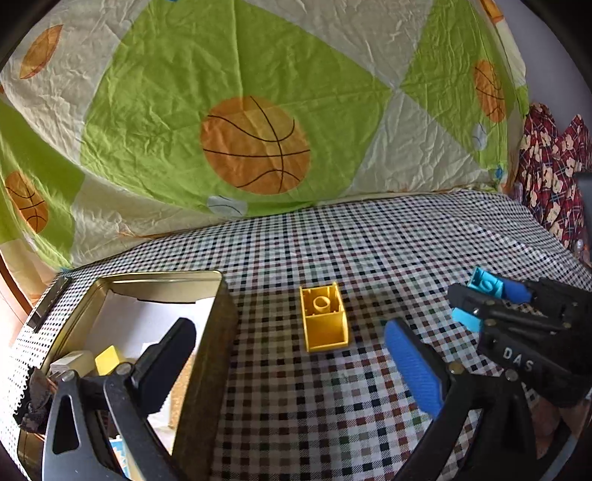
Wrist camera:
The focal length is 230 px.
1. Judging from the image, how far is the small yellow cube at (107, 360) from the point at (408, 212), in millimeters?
about 464mm
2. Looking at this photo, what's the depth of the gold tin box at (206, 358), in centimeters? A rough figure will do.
about 13cm
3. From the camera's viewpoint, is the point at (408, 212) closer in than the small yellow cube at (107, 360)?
no
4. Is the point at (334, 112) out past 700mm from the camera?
no
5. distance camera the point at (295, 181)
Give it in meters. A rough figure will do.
about 0.35m
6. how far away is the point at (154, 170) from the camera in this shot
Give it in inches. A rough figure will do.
about 12in
